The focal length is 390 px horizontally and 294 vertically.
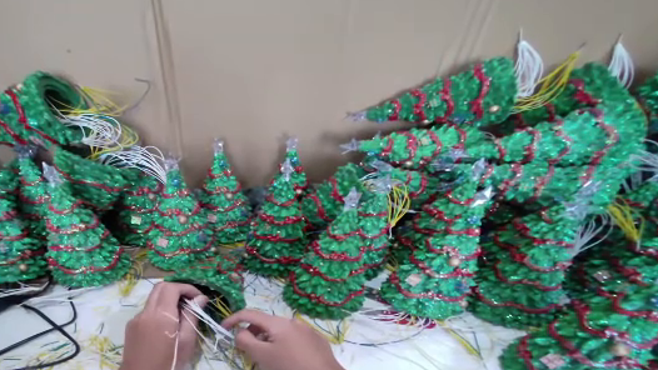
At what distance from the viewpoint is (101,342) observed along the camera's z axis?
0.348 metres

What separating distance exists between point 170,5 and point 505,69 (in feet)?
1.302

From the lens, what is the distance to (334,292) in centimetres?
42.6

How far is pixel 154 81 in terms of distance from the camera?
0.524 m

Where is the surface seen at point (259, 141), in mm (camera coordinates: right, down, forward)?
(-107, -81, 612)

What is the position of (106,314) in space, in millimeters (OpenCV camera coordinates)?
(-261, 196, 393)

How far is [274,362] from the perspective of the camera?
29.7 centimetres

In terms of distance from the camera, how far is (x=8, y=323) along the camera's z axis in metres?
0.356

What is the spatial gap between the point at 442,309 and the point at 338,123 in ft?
1.211

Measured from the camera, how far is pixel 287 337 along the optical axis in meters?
0.313

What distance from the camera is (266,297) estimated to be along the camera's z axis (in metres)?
0.466

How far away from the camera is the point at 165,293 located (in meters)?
0.325

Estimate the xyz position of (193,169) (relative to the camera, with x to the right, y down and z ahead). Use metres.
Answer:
(-0.207, -0.032, 0.599)

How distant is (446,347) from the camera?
0.416 meters

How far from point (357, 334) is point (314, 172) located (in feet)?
1.177
